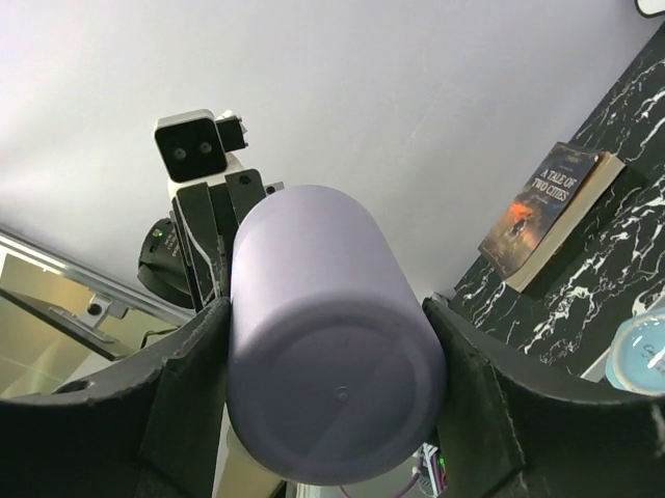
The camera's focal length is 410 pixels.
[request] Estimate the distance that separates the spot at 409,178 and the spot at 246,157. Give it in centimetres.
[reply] That's roughly 28.3 cm.
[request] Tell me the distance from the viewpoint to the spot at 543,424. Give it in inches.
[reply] Around 2.3 in.
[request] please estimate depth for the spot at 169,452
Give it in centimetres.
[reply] Roughly 8.1 cm from the viewpoint.
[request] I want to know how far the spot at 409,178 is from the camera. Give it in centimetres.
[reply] It's 70.5 cm away.
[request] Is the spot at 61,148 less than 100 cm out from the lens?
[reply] yes
